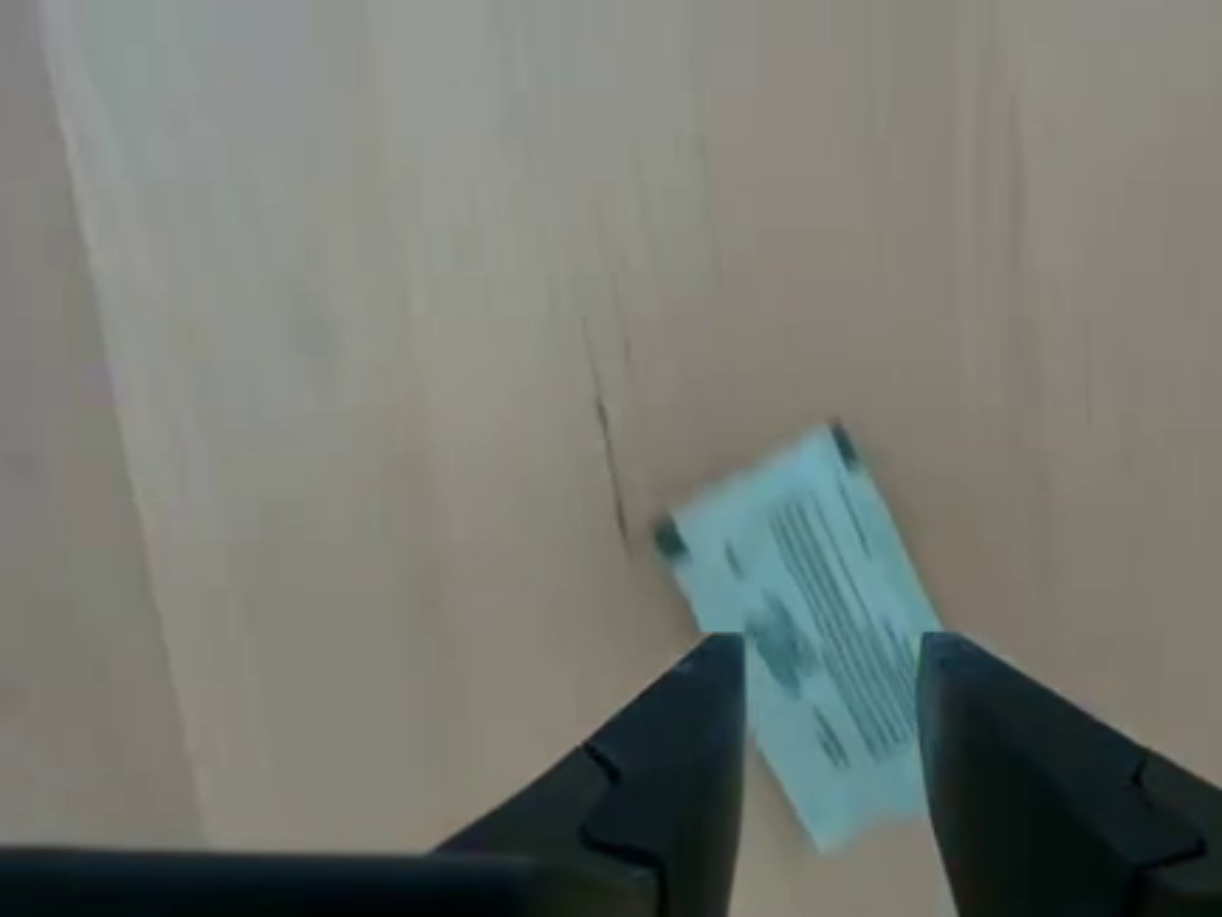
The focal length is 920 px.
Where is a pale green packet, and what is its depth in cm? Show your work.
Location: (783, 548)
Opposite edges: (745, 472), (915, 812)
Apparent size = √((915 - 745)² + (812 - 472)²) = 380 px
Actual size ≈ 5.9 cm
Distance from the camera = focal length · actual size / apparent size = 920 · 5.9 / 380 = 14.3 cm
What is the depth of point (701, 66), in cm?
13.4
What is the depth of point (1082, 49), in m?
0.134
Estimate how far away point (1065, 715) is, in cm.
8.2
